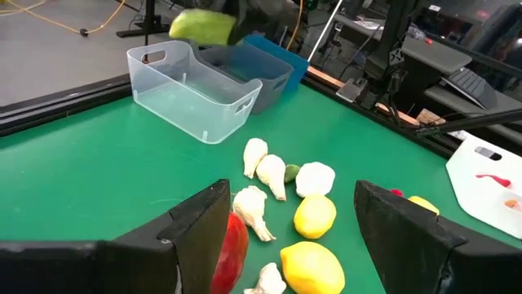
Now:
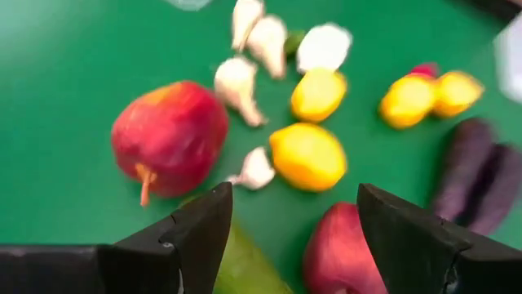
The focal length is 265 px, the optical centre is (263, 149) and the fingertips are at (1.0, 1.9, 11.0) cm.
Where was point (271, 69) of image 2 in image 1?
[275, 192]
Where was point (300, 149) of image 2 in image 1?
[308, 264]
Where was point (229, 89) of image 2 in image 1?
[246, 211]
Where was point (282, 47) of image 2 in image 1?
[284, 177]
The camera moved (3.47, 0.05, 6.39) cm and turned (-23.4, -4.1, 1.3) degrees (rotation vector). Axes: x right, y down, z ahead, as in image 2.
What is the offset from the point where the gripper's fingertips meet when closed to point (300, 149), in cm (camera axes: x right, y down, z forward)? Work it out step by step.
Match in image 1: (308, 264)
Lens distortion: small
With the camera's turn undone = (308, 264) rotated by (23.4, 4.1, -1.3) degrees = (325, 149)
Shift in x = 325 - 300 = 25 px
Pixels from centre = 325 - 263 = 62 px
Depth = (focal length × move right - pixels from centre × move ahead) / shift = (265 × 3.47 - 62 × 6.39) / 25 = (919.55 - 396.18) / 25 = 523.37 / 25 = 20.9 cm
Right of the camera = (x - centre x) × depth / focal length = (300 - 263) × 20.9 / 265 = 2.9 cm
Down from the camera = (y - centre y) × depth / focal length = (149 - 149) × 20.9 / 265 = 0.0 cm
From the fingertips = (right, down, depth) - fingertips = (2.9, 0.0, 20.9) - (1.0, 1.9, 11.0) = (1.9, -1.9, 9.9) cm
Is that point where the fingertips would close? no
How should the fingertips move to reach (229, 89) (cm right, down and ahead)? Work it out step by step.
Match in image 1: (246, 211)
Lens distortion: small
With the camera's turn undone = (246, 211) rotated by (23.4, 4.1, -1.3) degrees = (265, 101)
Shift in x = 265 - 229 = 36 px
Pixels from centre = 265 - 263 = 2 px
Depth = (focal length × move right - pixels from centre × move ahead) / shift = (265 × 3.47 - 2 × 6.39) / 36 = (919.55 - 12.78) / 36 = 906.77 / 36 = 25.2 cm
Right of the camera = (x - centre x) × depth / focal length = (229 - 263) × 25.2 / 265 = -3.2 cm
Down from the camera = (y - centre y) × depth / focal length = (89 - 149) × 25.2 / 265 = -5.7 cm
From the fingertips = (right, down, depth) - fingertips = (-3.2, -5.7, 25.2) - (1.0, 1.9, 11.0) = (-4.2, -7.6, 14.2) cm
Is that point where the fingertips would close? no
